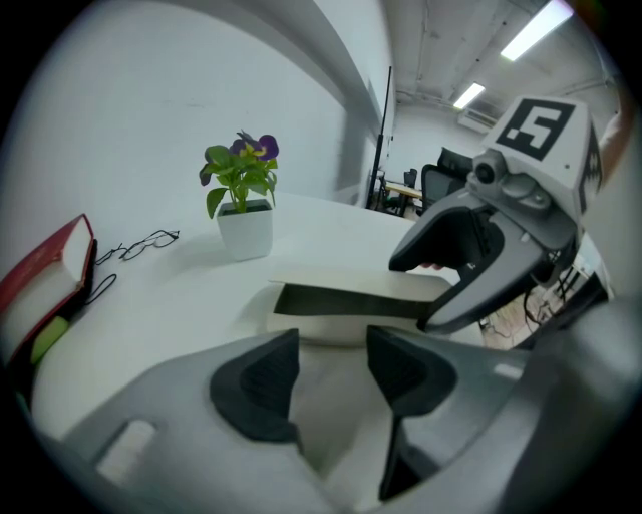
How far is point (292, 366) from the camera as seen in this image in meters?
0.084

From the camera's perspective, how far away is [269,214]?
0.169m

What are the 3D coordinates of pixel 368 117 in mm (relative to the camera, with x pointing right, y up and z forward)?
(469, 1482, 1245)

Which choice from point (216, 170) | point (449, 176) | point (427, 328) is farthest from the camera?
point (449, 176)

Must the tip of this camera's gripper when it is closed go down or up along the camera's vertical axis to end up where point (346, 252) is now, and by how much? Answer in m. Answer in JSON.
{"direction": "up", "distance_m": 0.060}

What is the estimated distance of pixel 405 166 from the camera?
9.574 ft

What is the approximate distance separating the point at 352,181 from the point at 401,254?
5.113 ft

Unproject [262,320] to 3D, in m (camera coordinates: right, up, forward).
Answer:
(-0.054, -0.056, 0.122)

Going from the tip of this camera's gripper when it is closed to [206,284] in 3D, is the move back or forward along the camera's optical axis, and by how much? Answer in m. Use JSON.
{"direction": "forward", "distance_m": 0.035}

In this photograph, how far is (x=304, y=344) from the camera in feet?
0.355

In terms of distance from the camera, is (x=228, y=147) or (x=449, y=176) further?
(x=449, y=176)

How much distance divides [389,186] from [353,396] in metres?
1.714

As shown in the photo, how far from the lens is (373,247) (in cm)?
25.1

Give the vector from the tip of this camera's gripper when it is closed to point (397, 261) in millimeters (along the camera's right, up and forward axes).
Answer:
(67, 49, 37)

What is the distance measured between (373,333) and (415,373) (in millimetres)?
41

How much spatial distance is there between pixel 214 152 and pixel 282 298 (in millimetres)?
176

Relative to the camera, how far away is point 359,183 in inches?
69.23

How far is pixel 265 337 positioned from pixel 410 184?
3805 mm

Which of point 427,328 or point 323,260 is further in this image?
point 323,260

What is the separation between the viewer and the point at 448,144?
235.1 centimetres

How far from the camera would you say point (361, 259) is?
217 mm

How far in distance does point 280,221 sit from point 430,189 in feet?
2.915

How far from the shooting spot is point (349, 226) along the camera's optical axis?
0.315 m

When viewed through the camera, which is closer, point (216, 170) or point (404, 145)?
point (216, 170)

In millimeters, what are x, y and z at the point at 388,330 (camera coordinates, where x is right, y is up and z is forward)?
(40, -46, 86)

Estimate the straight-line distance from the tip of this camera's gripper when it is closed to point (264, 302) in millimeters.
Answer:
73

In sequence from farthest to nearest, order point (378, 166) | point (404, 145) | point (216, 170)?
point (404, 145) > point (378, 166) > point (216, 170)
